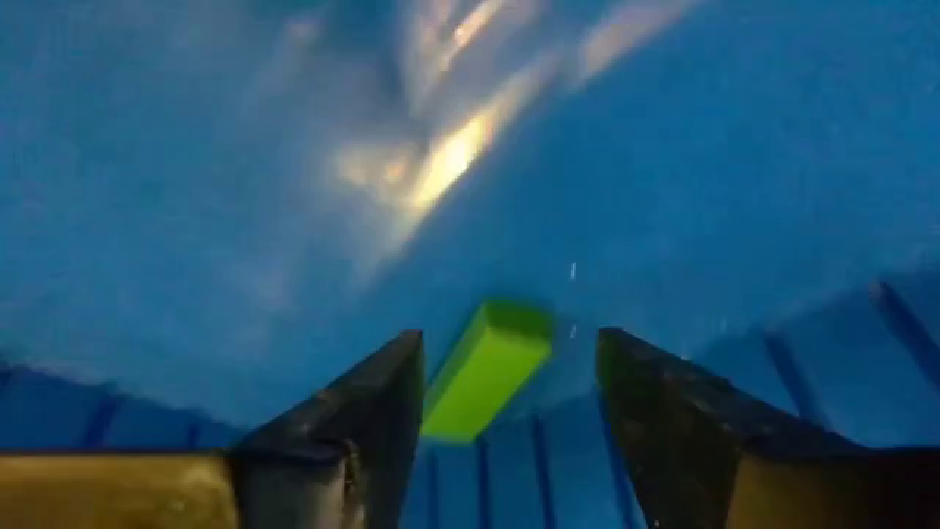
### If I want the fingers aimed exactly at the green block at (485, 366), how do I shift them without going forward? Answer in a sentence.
Move 0.2 inches to the left and 1.4 inches down to align with the green block at (485, 366).

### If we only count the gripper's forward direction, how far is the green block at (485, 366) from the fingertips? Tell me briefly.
Around 2.0 inches forward.

